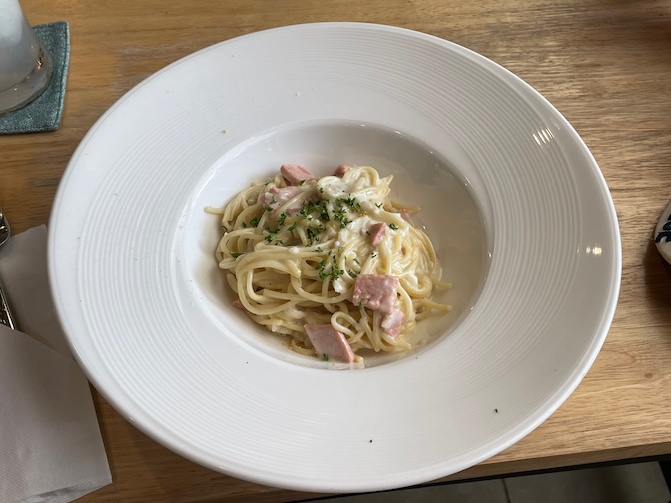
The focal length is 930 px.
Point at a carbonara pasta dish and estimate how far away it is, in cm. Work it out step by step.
Pixel: (329, 261)
Opposite edges: (211, 210), (446, 311)
Apparent size = √((446 - 211)² + (311 - 210)²) = 256 px
Actual size ≈ 13.4 cm
Distance from the camera = focal length × actual size / apparent size = 930 × 13.4 / 256 = 48.7 cm
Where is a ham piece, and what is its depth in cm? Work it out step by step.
Pixel: (330, 343)
Opposite edges: (304, 325), (353, 360)
Apparent size = √((353 - 304)² + (360 - 325)²) = 60 px
Actual size ≈ 3.0 cm
Distance from the camera = focal length × actual size / apparent size = 930 × 3.0 / 60 = 46.5 cm
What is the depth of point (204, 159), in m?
0.484
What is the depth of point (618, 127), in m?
0.541
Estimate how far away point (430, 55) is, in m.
0.519
